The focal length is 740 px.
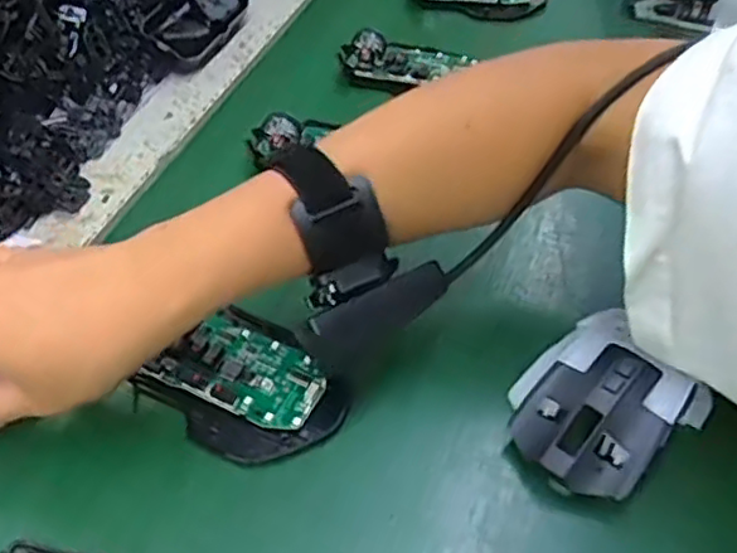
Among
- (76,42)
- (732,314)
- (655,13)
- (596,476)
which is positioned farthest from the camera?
(655,13)

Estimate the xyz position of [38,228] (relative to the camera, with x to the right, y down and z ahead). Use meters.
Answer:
(-0.202, -0.029, 0.438)

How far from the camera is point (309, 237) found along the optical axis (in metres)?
0.31

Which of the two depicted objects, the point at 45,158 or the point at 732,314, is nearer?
the point at 732,314

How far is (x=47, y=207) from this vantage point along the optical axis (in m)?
0.44

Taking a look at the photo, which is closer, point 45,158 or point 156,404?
point 156,404

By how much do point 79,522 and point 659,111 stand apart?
291mm

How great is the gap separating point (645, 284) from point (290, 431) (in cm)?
16.6

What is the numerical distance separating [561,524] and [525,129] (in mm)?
168

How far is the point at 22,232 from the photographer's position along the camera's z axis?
1.419 feet

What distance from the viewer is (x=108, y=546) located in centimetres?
31.0

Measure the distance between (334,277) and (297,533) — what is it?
109 mm

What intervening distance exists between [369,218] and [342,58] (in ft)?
0.95

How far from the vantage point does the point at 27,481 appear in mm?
325

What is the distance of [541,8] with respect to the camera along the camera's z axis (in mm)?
638

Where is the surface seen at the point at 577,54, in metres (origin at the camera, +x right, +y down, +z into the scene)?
(0.095, -0.102, 0.347)

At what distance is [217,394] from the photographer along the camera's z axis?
1.150ft

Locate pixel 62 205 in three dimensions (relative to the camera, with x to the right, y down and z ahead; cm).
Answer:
(-19.1, -4.4, 44.7)

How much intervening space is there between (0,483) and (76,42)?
14.18 inches

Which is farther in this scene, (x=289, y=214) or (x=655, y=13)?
(x=655, y=13)

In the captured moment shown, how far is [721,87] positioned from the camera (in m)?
0.27

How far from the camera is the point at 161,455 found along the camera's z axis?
0.34m

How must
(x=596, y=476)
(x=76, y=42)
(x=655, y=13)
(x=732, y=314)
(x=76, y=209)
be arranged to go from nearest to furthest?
(x=732, y=314) → (x=596, y=476) → (x=76, y=209) → (x=76, y=42) → (x=655, y=13)
